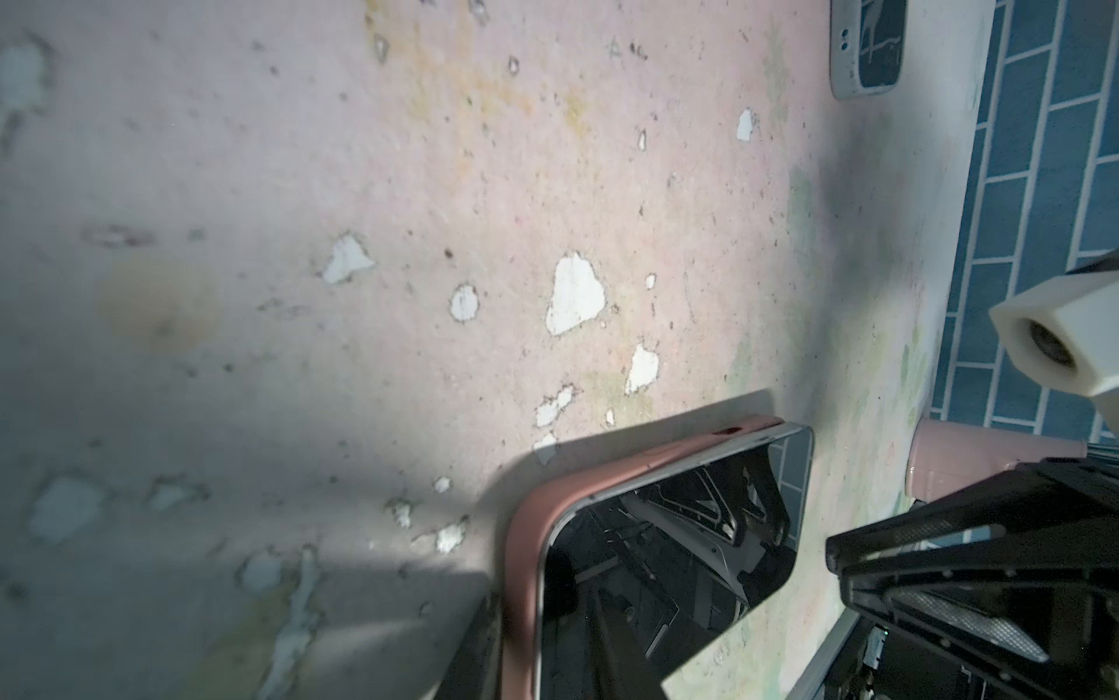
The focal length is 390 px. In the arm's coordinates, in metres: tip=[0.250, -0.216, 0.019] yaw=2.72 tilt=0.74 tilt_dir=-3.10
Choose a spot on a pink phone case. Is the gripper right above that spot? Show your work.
Pink phone case: pixel (522, 557)
Going straight down, the gripper lands at: (540, 610)
Gap right in the picture ≈ -0.004 m
Gap up in the picture ≈ 0.014 m
Picture right, in the arm's axes = (cos(yaw), sin(yaw)) = (cos(2.72), sin(2.72)) = (-0.912, 0.409)
Picture up, in the arm's axes = (-sin(yaw), cos(yaw)) = (-0.409, -0.912)
Move = gap right × picture right + gap up × picture up = -0.004 × (-0.912, 0.409) + 0.014 × (-0.409, -0.912) = (-0.002, -0.014) m
Goal = tip + move = (0.250, -0.216) + (-0.002, -0.014) = (0.248, -0.230) m
Distance to move = √((-0.002)² + (-0.014)²) = 0.014 m
Lined up (within 0.02 m)? 0.014 < 0.02, so yes
